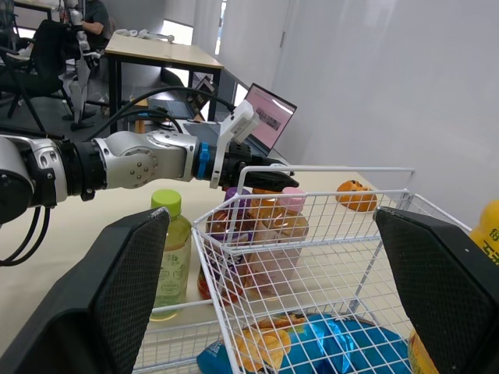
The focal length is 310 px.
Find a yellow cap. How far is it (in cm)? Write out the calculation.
Pixel: (168, 199)
Edge pixels: (151, 202), (181, 202)
Span in pixels = 181 - 151 = 30 px
Physical span ~ 2.9 cm
Depth = focal length * physical span / span in pixels = 310 * 2.9 / 30 = 30.0 cm
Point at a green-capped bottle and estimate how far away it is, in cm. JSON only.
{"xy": [174, 273], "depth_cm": 32.9}
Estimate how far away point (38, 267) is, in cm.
38.6
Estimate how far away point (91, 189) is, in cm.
33.4
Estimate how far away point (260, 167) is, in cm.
24.7
